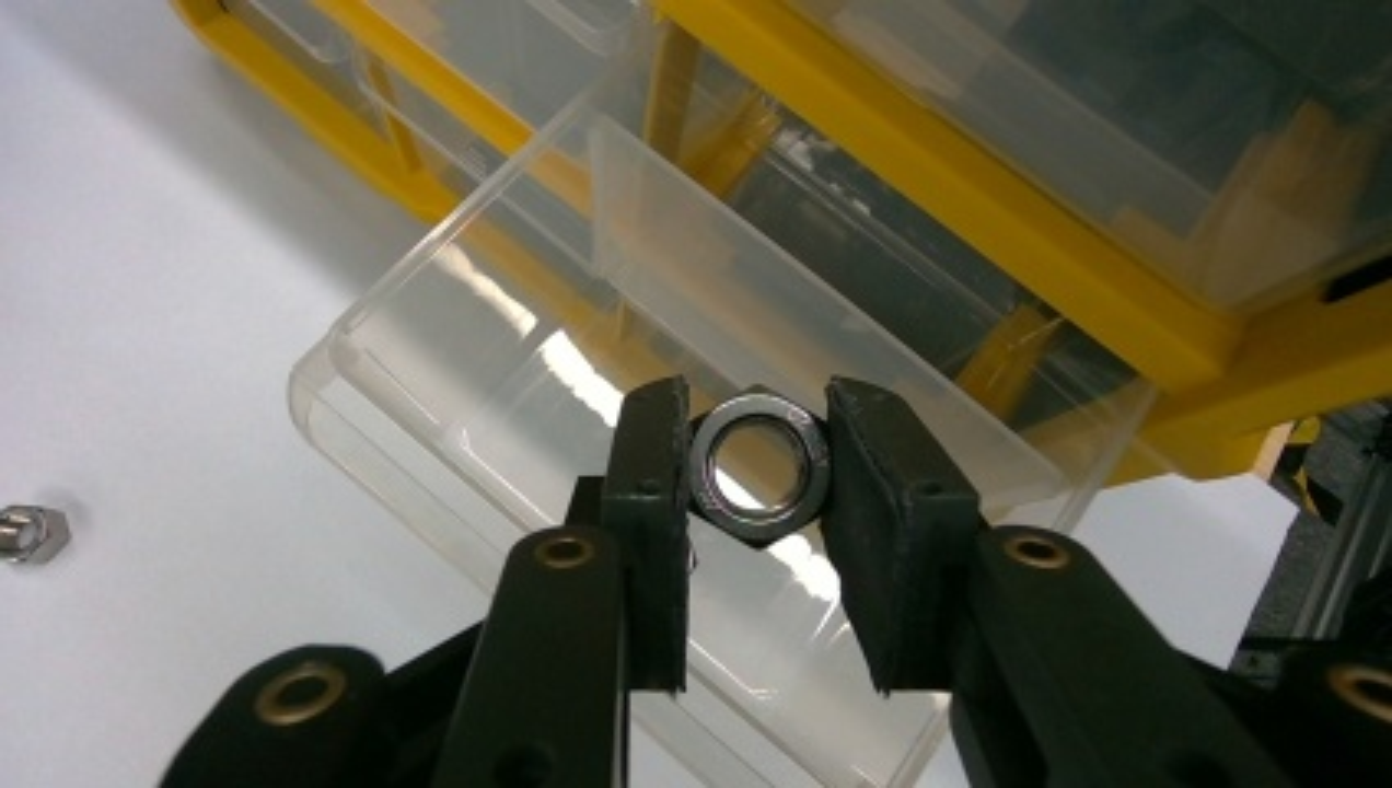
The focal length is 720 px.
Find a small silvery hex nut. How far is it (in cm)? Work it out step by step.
Location: (37, 533)
Opposite edges: (34, 507), (34, 563)
Apparent size = 563 − 507 = 56 px
Actual size ≈ 2.1 cm
Depth = focal length × actual size / apparent size = 720 × 2.1 / 56 = 27.0 cm
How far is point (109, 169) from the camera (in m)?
0.32
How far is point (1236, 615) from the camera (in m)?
0.34
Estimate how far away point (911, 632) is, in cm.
7.8
